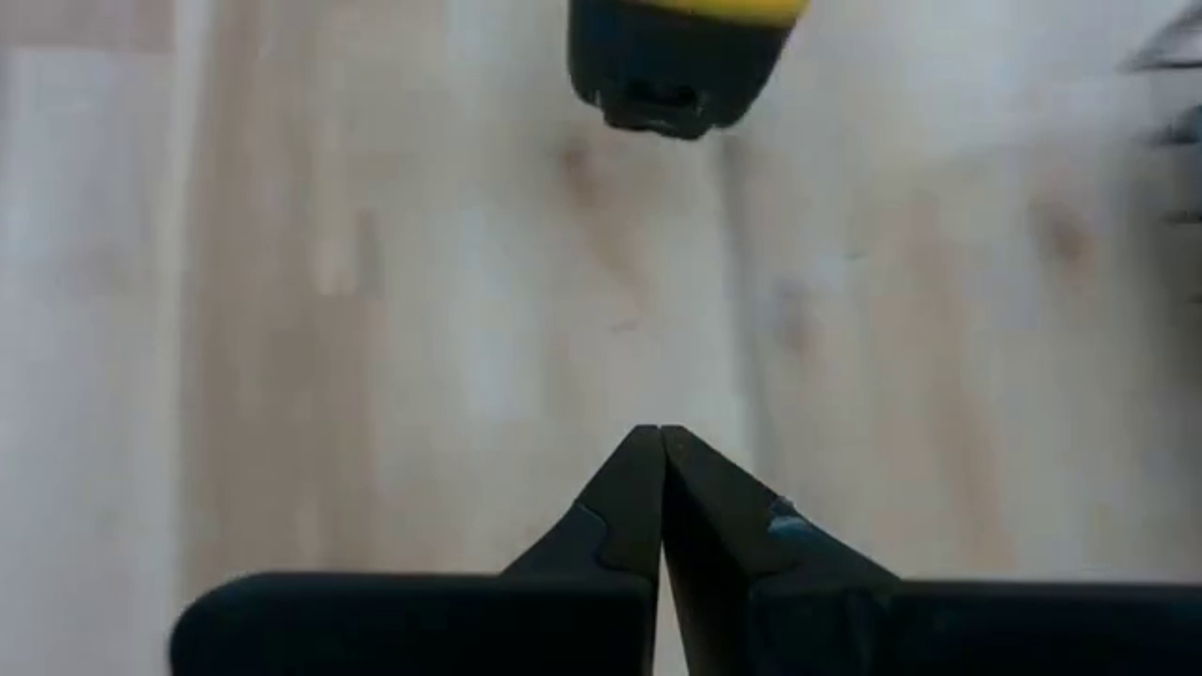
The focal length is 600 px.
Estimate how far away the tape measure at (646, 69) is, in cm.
12.5
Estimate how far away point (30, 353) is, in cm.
16.6
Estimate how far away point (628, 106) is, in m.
0.13
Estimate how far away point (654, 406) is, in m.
0.19
